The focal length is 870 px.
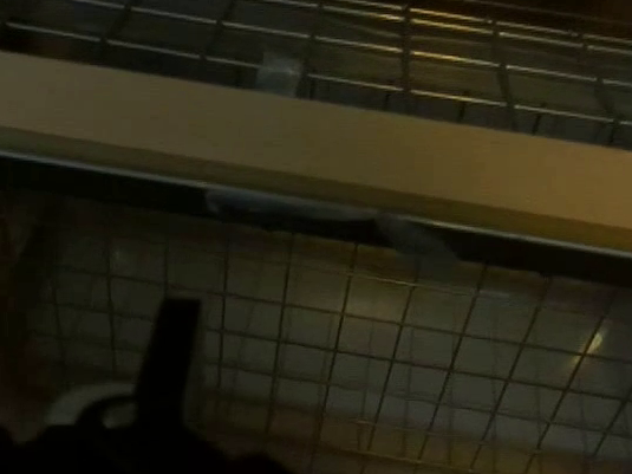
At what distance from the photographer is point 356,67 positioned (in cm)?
30.5

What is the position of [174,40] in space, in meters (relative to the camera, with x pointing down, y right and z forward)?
(-0.071, -0.051, 0.310)

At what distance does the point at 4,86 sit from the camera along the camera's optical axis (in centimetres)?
21.5

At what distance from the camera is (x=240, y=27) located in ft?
1.051

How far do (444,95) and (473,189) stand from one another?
8.9 centimetres

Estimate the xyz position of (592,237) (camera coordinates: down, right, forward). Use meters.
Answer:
(0.000, 0.063, 0.204)

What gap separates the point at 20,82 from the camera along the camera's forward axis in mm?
218

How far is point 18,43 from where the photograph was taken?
0.297 metres

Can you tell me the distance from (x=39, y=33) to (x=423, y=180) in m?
0.163

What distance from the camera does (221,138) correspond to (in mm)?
210

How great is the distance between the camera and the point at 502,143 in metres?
0.221

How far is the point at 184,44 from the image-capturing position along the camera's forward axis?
306 mm

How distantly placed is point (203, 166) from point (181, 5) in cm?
15.1

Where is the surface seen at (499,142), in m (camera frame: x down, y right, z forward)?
(-0.024, 0.046, 0.221)

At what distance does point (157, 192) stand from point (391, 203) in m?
0.056

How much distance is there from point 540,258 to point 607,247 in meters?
0.015

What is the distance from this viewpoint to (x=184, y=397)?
0.125 metres

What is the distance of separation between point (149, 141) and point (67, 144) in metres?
0.020
